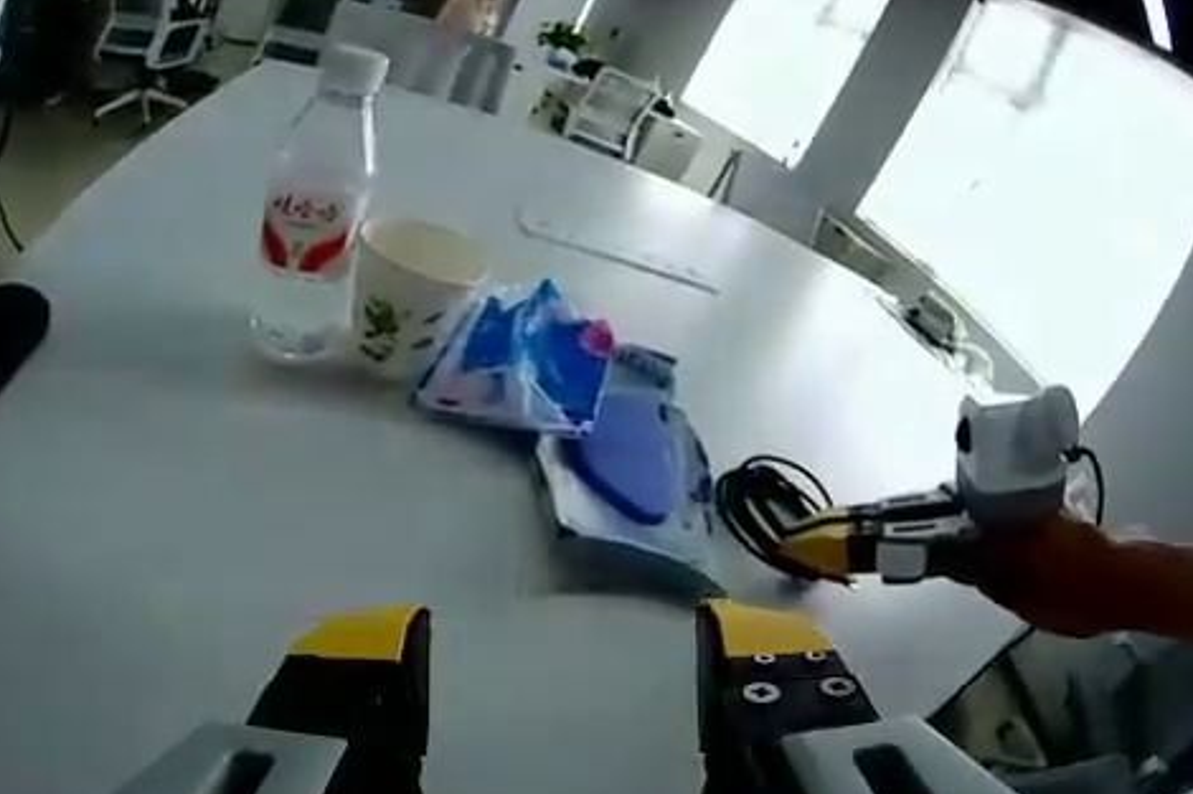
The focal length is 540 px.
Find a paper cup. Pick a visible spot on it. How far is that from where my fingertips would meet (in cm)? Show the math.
Where the fingertips would meet: pixel (553, 584), depth ≈ 12.4 cm
Paper cup: pixel (399, 292), depth ≈ 26.2 cm
Forward = object depth - fingertip depth = 26.2 - 12.4 = 13.8 cm
Right of the fingertips ≈ -8.1 cm
Down from the fingertips ≈ -9.3 cm
Total distance = sqrt(forward^2 + right^2 + down^2) = sqrt(13.8^2 + (-8.1)^2 + (-9.3)^2) = 18.5 cm
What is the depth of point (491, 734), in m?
0.174
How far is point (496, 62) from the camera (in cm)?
104.8
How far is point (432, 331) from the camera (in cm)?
28.5
